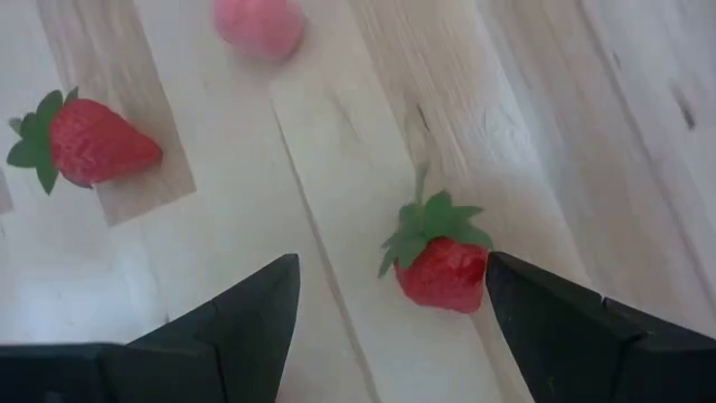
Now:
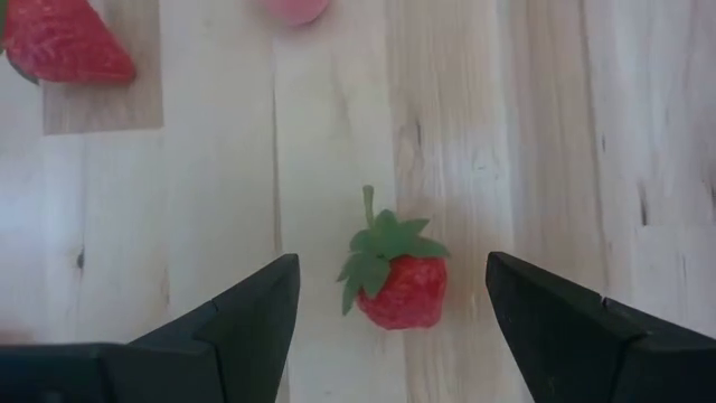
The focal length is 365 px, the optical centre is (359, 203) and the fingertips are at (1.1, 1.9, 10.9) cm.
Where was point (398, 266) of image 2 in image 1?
[436, 246]
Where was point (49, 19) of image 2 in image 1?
[82, 133]
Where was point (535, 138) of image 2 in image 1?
[540, 80]
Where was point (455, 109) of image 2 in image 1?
[451, 81]
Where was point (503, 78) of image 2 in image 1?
[490, 34]
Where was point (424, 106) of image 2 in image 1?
[420, 89]
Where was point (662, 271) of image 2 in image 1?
out of view
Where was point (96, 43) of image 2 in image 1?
[123, 138]
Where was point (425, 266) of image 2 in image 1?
[462, 251]
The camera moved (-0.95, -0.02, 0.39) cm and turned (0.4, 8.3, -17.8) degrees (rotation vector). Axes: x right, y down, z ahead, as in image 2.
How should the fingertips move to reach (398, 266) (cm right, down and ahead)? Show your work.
In image 1: (436, 246)
Lens distortion: small
With the camera's turn undone = (436, 246) rotated by (-0.4, -8.3, 17.8) degrees = (366, 261)
Disparity in x = 366 - 398 = -32 px
Pixels from centre = 366 - 359 = 7 px
Depth = (focal length × move right - pixels from centre × move ahead) / disparity = (365 × (-0.95) - 7 × 0.39) / (-32) = (-346.75 - 2.73) / (-32) = -349.48 / (-32) = 10.9 cm
Right of the camera = (x - centre x) × depth / focal length = (398 - 359) × 10.9 / 365 = 1.2 cm
Down from the camera = (y - centre y) × depth / focal length = (266 - 203) × 10.9 / 365 = 1.9 cm
Offset = (right, down, depth) - fingertips = (1.2, 1.9, 10.9) - (1.1, 1.9, 10.9) = (0.1, 0.0, 0.0) cm
Between the fingers? yes
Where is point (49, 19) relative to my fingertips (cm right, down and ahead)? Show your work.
In image 1: (82, 133)
Lens distortion: small
With the camera's turn undone = (82, 133) rotated by (-0.4, -8.3, 17.8) degrees = (30, 26)
Disparity in x = 30 - 49 = -19 px
Pixels from centre = 30 - 359 = -329 px
Depth = (focal length × move right - pixels from centre × move ahead) / disparity = (365 × (-0.95) - (-329) × 0.39) / (-19) = (-346.75 - (-128.31)) / (-19) = -218.44 / (-19) = 11.5 cm
Right of the camera ≈ -9.9 cm
Down from the camera ≈ -5.9 cm
Offset = (right, down, depth) - fingertips = (-9.9, -5.9, 11.5) - (1.1, 1.9, 10.9) = (-11.0, -7.8, 0.6) cm
Between the fingers? no
